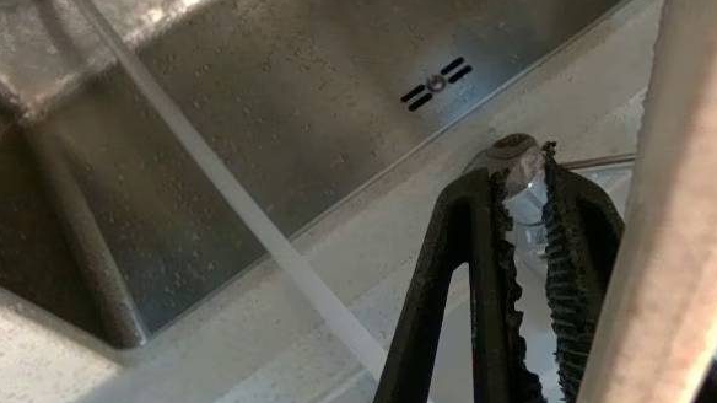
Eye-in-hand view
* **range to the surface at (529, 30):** 20.4 inches
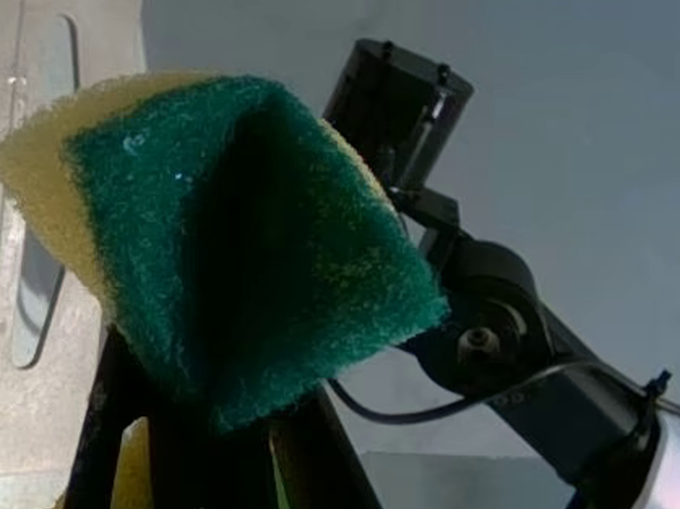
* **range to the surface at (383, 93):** 18.7 inches
